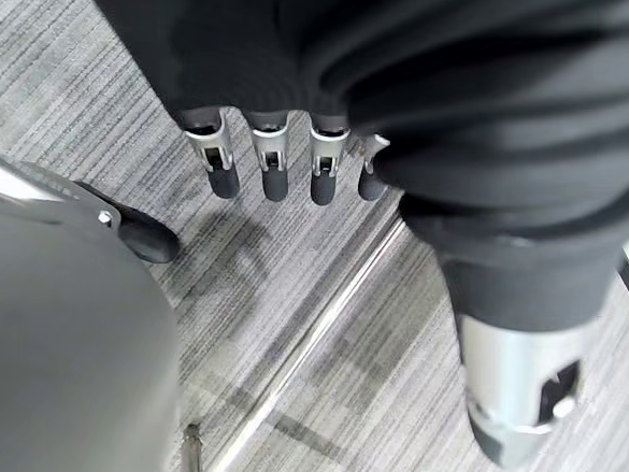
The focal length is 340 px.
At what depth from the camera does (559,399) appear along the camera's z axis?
0.106 m

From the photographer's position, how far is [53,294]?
0.177 m

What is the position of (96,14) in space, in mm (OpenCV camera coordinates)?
(-324, -329, 526)

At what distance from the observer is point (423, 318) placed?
0.744 metres

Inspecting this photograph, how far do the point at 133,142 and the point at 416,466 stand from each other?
0.934 m

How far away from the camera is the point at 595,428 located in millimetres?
998

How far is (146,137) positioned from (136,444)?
0.482m

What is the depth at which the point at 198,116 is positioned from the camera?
137 mm

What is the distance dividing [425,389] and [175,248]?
0.638 meters

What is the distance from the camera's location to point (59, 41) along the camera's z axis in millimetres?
516

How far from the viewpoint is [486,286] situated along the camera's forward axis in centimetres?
7.8

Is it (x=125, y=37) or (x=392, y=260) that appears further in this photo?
(x=392, y=260)

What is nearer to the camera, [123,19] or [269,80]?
[123,19]

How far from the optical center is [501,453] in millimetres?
138

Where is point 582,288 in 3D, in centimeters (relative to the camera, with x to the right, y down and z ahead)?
(5.9, 1.2, 7.1)

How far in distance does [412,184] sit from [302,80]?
5.6 centimetres

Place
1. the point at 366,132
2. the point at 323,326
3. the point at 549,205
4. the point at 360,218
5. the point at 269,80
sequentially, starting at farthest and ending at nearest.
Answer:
the point at 360,218 → the point at 323,326 → the point at 269,80 → the point at 366,132 → the point at 549,205

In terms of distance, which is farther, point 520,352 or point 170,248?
point 170,248

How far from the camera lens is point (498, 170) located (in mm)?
60

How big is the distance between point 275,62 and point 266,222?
1.676 ft

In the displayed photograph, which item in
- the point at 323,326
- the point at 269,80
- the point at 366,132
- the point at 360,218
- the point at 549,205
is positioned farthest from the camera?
the point at 360,218

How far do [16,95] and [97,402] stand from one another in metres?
0.548

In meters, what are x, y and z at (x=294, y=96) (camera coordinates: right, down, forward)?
(-0.007, -0.048, 0.118)
